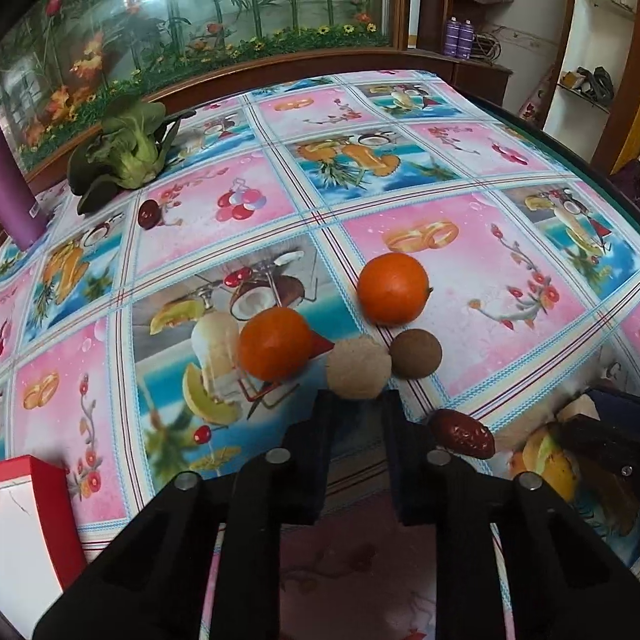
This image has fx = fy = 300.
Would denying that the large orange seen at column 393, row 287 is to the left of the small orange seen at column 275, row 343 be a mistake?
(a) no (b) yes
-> (a) no
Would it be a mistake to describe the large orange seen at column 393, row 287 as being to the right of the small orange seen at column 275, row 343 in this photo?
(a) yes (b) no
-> (b) no
